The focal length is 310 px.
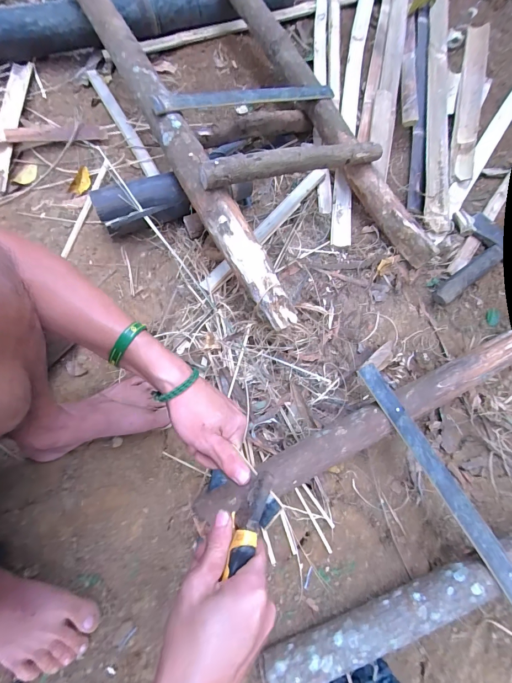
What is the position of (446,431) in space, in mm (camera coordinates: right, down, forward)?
(336, 159, 557)

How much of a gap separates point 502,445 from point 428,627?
32.3cm

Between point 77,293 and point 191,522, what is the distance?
1.255ft

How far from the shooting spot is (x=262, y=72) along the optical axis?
83.0cm

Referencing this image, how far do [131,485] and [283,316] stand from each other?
0.365 m

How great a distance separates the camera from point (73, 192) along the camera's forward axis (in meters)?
0.709

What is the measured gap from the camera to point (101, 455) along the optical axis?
519mm

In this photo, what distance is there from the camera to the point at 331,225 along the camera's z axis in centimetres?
69.8

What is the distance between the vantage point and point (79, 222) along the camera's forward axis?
0.669m

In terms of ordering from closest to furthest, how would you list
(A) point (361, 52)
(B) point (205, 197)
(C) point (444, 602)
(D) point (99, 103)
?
(C) point (444, 602), (B) point (205, 197), (D) point (99, 103), (A) point (361, 52)

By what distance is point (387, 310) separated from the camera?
62.9cm

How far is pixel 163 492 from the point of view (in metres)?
0.500

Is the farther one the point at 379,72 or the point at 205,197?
the point at 379,72

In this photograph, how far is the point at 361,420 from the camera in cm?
48.8

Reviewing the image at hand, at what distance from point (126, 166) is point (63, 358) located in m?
0.482

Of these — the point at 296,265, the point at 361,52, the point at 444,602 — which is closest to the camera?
the point at 444,602

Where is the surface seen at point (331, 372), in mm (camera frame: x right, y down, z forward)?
(139, 56, 576)

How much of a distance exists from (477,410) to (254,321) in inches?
16.82

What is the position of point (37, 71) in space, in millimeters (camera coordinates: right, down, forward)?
(-557, -688, 803)

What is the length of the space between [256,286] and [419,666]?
0.591 m

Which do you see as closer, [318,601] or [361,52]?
[318,601]

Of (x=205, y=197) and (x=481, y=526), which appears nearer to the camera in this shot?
(x=481, y=526)

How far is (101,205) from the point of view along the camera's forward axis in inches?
23.37
